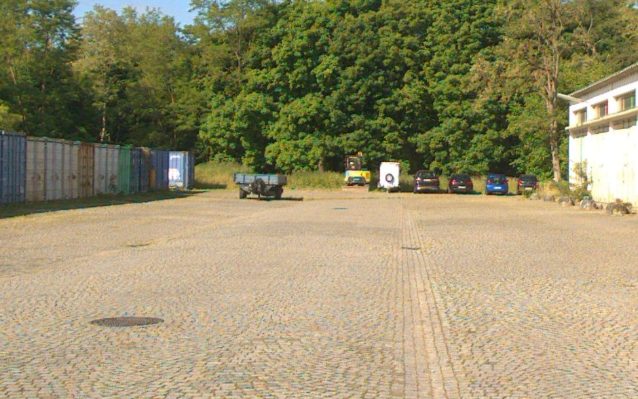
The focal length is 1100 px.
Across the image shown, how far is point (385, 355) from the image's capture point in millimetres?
9316

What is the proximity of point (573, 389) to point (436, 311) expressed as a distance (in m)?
4.74

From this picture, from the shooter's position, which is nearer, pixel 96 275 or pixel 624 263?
pixel 96 275

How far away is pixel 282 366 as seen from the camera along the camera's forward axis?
868 cm

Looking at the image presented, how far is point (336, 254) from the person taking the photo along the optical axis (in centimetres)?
2109

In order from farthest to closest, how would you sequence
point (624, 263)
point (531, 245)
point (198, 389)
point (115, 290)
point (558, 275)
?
point (531, 245)
point (624, 263)
point (558, 275)
point (115, 290)
point (198, 389)

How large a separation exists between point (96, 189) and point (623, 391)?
4728 centimetres

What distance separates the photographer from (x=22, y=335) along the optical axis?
1037 centimetres

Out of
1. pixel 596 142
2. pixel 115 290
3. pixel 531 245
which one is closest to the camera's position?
pixel 115 290

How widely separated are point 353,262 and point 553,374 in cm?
1135

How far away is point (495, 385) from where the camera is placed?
7930 millimetres

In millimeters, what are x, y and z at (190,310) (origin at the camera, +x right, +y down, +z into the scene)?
(-1402, 1155, 12233)

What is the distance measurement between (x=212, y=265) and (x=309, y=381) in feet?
34.2

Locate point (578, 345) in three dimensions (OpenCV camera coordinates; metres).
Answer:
(2.31, 1.24, 9.64)

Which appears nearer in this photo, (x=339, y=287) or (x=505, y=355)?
(x=505, y=355)

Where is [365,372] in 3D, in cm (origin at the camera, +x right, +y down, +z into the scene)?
(37, 128, 854)

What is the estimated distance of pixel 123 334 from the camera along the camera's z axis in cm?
1038

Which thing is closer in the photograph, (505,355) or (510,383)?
(510,383)

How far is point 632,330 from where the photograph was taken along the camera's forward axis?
33.8 feet

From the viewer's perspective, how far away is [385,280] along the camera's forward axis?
16.1m

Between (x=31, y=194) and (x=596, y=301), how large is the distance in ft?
111

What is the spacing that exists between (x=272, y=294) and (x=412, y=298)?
1.76 m

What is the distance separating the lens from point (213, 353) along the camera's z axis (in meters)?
9.29
